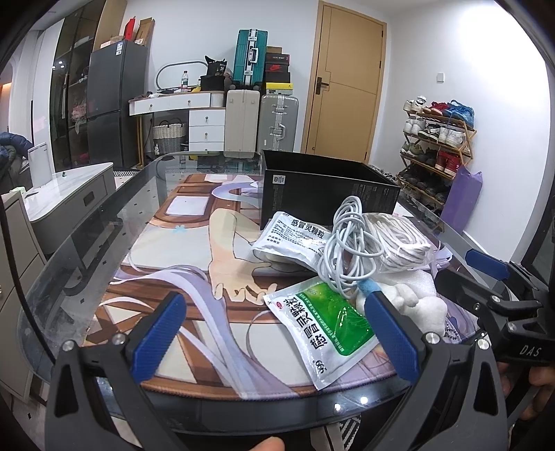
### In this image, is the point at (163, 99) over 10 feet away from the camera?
No.

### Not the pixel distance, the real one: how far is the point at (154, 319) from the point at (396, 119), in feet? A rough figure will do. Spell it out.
Nine feet.

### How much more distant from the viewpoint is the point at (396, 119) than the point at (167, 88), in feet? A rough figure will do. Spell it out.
One foot.

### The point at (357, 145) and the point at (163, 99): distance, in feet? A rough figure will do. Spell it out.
Seven feet.

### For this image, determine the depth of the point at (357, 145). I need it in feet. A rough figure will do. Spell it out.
Eight feet.

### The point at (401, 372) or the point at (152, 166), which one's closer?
The point at (401, 372).

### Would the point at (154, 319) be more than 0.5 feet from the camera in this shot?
No.

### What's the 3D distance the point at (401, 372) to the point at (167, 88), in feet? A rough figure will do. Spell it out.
Eight feet.

